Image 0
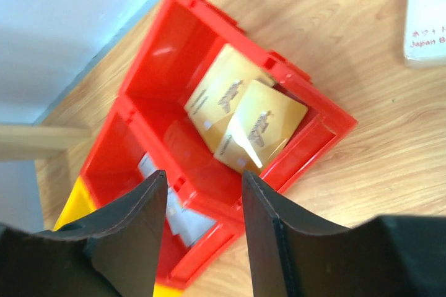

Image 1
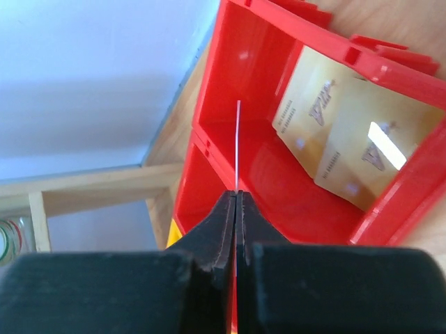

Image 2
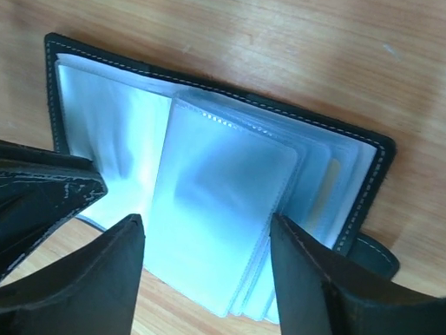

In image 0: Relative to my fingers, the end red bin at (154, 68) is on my left.
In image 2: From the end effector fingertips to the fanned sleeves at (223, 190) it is 0.019 m.
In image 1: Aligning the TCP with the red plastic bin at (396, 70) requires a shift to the right.
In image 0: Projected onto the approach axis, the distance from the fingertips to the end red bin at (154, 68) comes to 0.150 m.
